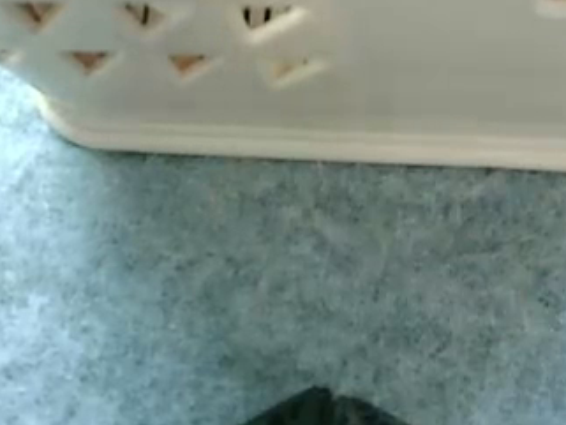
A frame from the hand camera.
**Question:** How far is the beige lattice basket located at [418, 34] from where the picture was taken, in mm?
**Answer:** It's 104 mm away.

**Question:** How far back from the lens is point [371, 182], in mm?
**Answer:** Approximately 150 mm.

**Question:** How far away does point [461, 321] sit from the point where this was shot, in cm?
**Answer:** Its depth is about 14.0 cm.

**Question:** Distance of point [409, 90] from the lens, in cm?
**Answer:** Estimated at 12.3 cm.

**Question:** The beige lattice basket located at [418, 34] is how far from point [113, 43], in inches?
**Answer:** It's about 1.8 in.

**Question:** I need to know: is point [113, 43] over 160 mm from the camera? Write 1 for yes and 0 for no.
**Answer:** 0

